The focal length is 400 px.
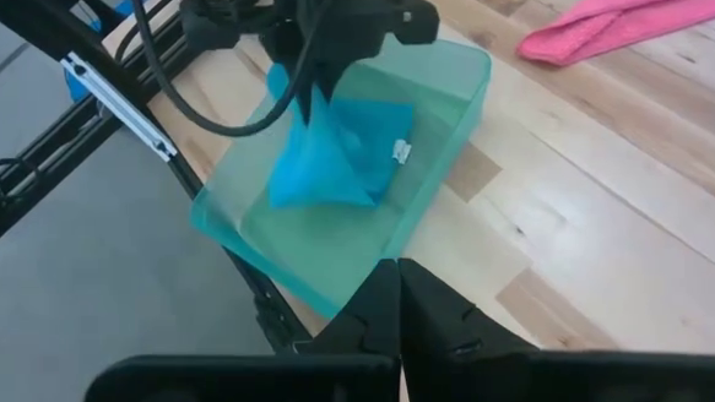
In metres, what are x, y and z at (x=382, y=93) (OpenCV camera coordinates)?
(0.026, -0.115, 0.431)

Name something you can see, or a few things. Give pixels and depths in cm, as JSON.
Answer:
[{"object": "blue towel", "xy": [328, 153], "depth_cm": 34.6}]

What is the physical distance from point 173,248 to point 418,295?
4.967 feet

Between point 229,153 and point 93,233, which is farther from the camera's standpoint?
point 93,233

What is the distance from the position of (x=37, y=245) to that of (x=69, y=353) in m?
0.526

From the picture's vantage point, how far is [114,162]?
66.07 inches

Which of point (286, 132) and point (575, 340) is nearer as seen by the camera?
point (575, 340)

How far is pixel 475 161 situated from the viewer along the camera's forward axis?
1.226 ft

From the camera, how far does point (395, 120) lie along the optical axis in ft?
1.320

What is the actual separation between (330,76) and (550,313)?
0.253 m

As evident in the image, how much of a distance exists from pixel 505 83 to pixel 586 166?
4.38 inches

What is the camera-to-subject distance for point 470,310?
0.074 metres

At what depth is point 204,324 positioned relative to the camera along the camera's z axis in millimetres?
1279

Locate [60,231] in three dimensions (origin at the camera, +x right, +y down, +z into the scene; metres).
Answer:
(-1.227, 0.124, 1.625)

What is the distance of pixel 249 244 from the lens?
41.2 centimetres

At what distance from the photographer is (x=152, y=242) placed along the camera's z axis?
1466 millimetres

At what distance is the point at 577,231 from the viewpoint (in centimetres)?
32.7

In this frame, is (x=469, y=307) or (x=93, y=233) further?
(x=93, y=233)
